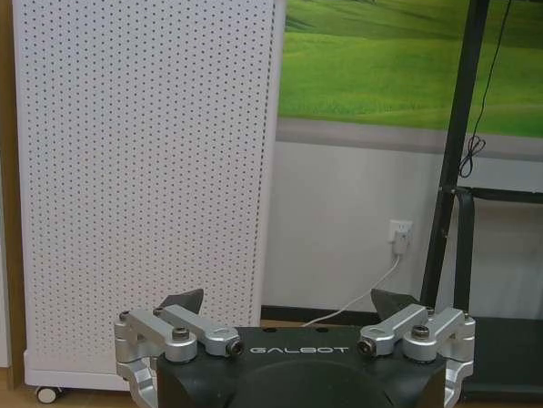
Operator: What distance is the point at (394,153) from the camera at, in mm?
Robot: It's roughly 1312 mm from the lens.
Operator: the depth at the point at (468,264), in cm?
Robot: I'd estimate 106.8 cm.
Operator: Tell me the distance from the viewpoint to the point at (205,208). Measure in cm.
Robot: Roughly 79.8 cm.
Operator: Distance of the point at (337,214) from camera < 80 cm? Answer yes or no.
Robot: No
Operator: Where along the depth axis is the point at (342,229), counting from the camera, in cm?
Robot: 135.3 cm, roughly.
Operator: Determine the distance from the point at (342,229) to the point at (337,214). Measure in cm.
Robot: Straight line: 5.9 cm.
